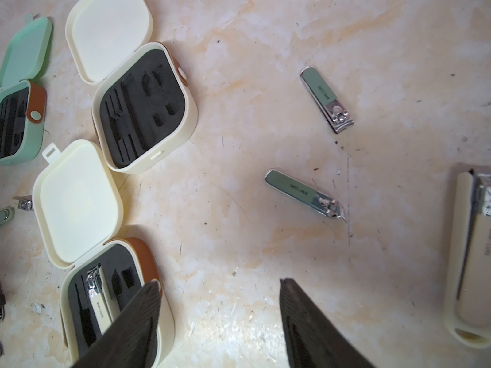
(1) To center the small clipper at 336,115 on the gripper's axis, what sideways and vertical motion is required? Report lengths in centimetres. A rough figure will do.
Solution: Right: 9 cm, up: 6 cm
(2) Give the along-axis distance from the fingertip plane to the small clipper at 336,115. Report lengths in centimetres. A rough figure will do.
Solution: About 9 cm
